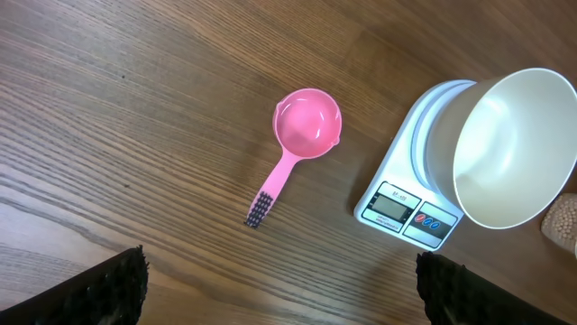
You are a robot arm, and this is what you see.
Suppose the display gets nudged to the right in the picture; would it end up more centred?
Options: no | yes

no

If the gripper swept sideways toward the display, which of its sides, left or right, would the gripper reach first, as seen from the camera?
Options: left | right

left

